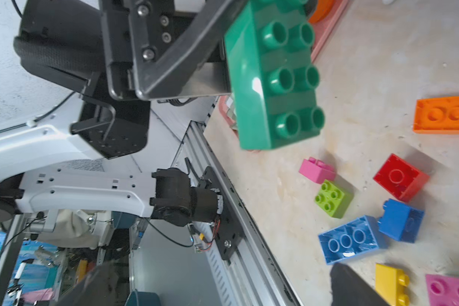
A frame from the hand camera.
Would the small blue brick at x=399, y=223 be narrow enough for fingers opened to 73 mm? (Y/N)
Y

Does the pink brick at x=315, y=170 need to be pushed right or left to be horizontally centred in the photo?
left

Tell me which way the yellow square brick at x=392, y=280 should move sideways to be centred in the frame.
left

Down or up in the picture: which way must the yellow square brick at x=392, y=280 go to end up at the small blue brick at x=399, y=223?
up

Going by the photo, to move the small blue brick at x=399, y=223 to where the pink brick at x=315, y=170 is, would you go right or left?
left

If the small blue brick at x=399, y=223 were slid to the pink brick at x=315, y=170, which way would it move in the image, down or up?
up

